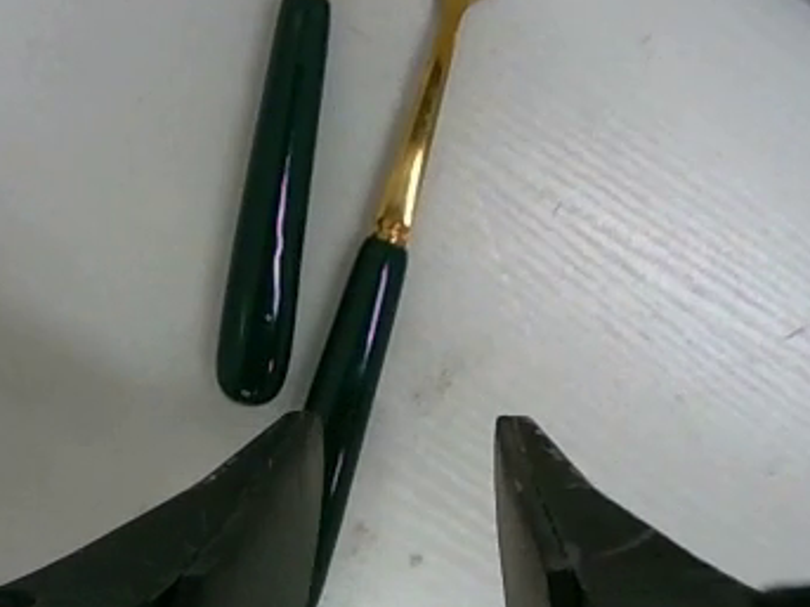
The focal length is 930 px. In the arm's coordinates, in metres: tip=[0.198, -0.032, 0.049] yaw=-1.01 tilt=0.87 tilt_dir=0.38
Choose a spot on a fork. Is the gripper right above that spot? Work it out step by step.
Fork: at (433, 86)
Where the gripper would land: (386, 404)
Gap right in the image ≈ 0.010 m
Gap up in the image ≈ 0.065 m
Image right, in the arm's axes = (cos(yaw), sin(yaw)) = (cos(-1.01), sin(-1.01)) = (0.532, -0.847)
Image up, in the arm's axes = (-sin(yaw), cos(yaw)) = (0.847, 0.532)
Move = gap right × image right + gap up × image up = 0.010 × (0.532, -0.847) + 0.065 × (0.847, 0.532) = (0.060, 0.026) m
Target = tip + move = (0.198, -0.032) + (0.060, 0.026) = (0.258, -0.006) m
Distance to move = √(0.060² + 0.026²) = 0.065 m
Lined up (within 0.02 m)? 0.065 ≥ 0.02, so no
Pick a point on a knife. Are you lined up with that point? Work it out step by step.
Knife: at (284, 157)
Where the gripper would land: (386, 404)
Gap right in the image ≈ -0.020 m
Gap up in the image ≈ 0.049 m
Image right, in the arm's axes = (cos(yaw), sin(yaw)) = (cos(-1.01), sin(-1.01)) = (0.532, -0.847)
Image up, in the arm's axes = (-sin(yaw), cos(yaw)) = (0.847, 0.532)
Move = gap right × image right + gap up × image up = -0.020 × (0.532, -0.847) + 0.049 × (0.847, 0.532) = (0.031, 0.043) m
Target = tip + move = (0.198, -0.032) + (0.031, 0.043) = (0.229, 0.011) m
Distance to move = √(0.031² + 0.043²) = 0.053 m
Lined up (within 0.02 m)? 0.053 ≥ 0.02, so no
